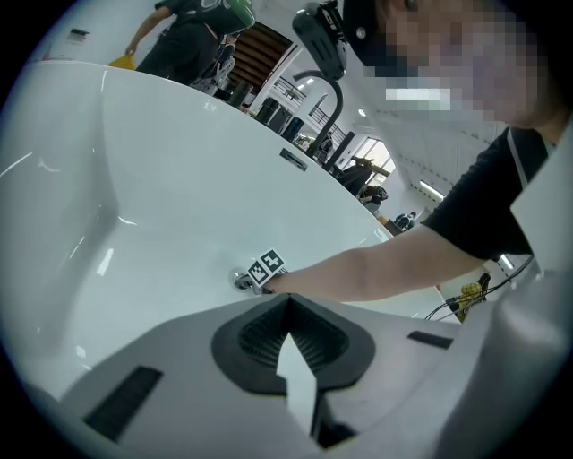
By what amount is pixel (281, 123) deeper than pixel (361, 160) (feet)?
=> That's about 2.9 ft.
Which is farther out, pixel (233, 216) or pixel (229, 118)?
=> Pixel (233, 216) is further away.
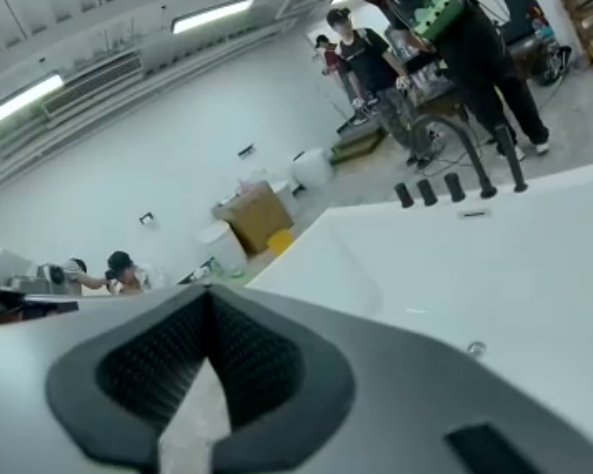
Which is farther out, pixel (92, 140) or pixel (79, 65)?
=> Pixel (92, 140) is further away.
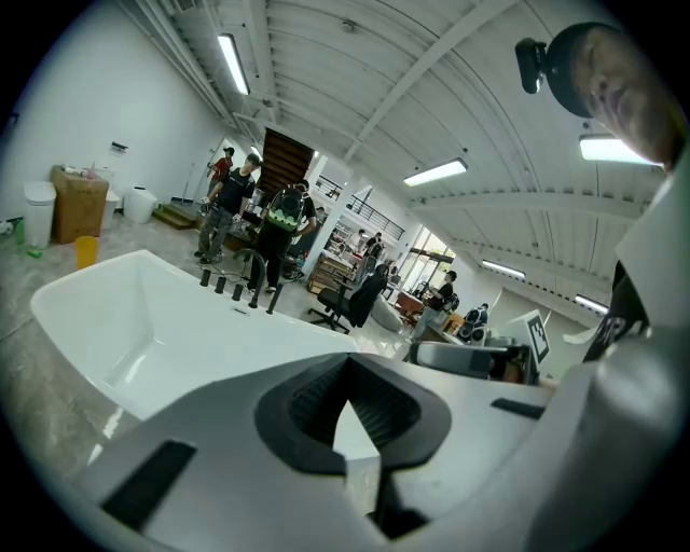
Which is farther out, pixel (450, 232) or pixel (482, 218)?
=> Pixel (450, 232) is further away.
